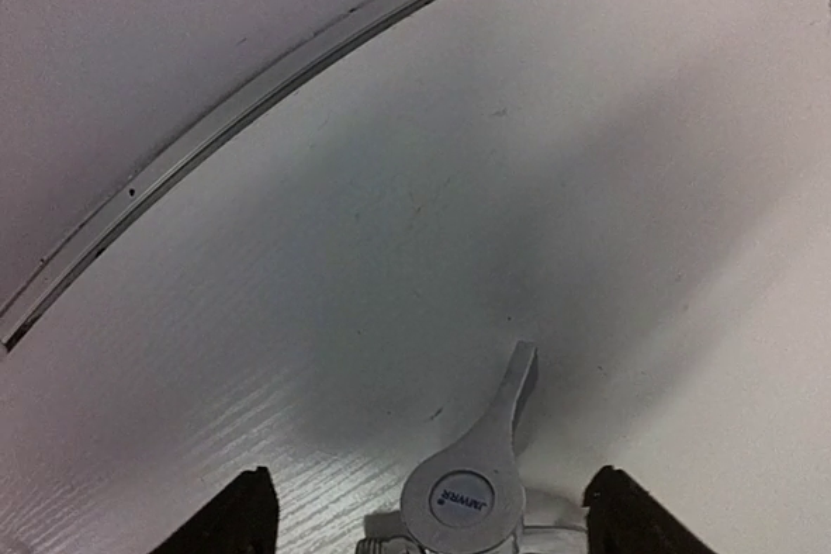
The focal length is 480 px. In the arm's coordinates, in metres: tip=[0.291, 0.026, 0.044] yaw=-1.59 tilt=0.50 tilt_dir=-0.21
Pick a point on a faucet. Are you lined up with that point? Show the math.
Faucet: at (475, 504)
Going straight down, the gripper lands at: (437, 486)
Error right in the image ≈ 0.008 m
Error up in the image ≈ -0.004 m
Image right, in the arm's axes = (cos(yaw), sin(yaw)) = (cos(-1.59), sin(-1.59)) = (-0.019, -1.000)
Image up, in the arm's axes = (-sin(yaw), cos(yaw)) = (1.000, -0.019)
Move = error right * image right + error up * image up = 0.008 * (-0.019, -1.000) + (-0.004) * (1.000, -0.019) = (-0.004, -0.008) m
New position = tip + move = (0.291, 0.026) + (-0.004, -0.008) = (0.287, 0.018) m
Length of the move = sqrt((-0.004)^2 + (-0.008)^2) = 0.009 m
Lined up (within 0.02 m)? 0.009 < 0.02, so yes
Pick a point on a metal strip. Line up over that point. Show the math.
Metal strip: at (253, 100)
Going straight down, the gripper lands at: (437, 486)
Error right in the image ≈ -0.058 m
Error up in the image ≈ 0.108 m
Image right, in the arm's axes = (cos(yaw), sin(yaw)) = (cos(-1.59), sin(-1.59)) = (-0.019, -1.000)
Image up, in the arm's axes = (-sin(yaw), cos(yaw)) = (1.000, -0.019)
Move = error right * image right + error up * image up = -0.058 * (-0.019, -1.000) + 0.108 * (1.000, -0.019) = (0.109, 0.056) m
New position = tip + move = (0.291, 0.026) + (0.109, 0.056) = (0.400, 0.082) m
Length of the move = sqrt(0.109^2 + 0.056^2) = 0.123 m
Already lined up (within 0.02 m)? 0.123 >= 0.02, so no
